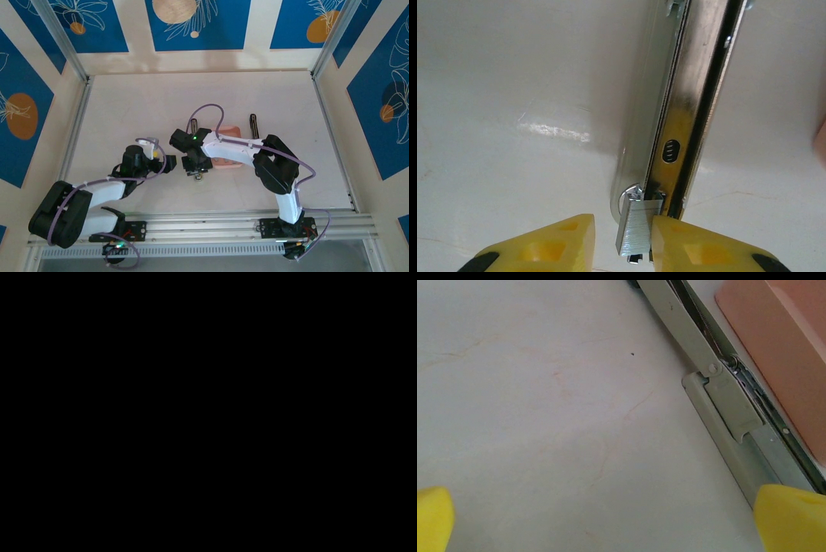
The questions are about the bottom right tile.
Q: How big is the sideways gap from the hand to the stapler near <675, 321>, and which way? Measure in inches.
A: 2 inches to the right
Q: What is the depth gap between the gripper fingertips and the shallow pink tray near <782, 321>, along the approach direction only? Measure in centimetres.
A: 14 centimetres
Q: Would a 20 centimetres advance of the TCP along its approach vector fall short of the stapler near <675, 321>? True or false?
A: False
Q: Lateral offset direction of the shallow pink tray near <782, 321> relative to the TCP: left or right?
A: Right
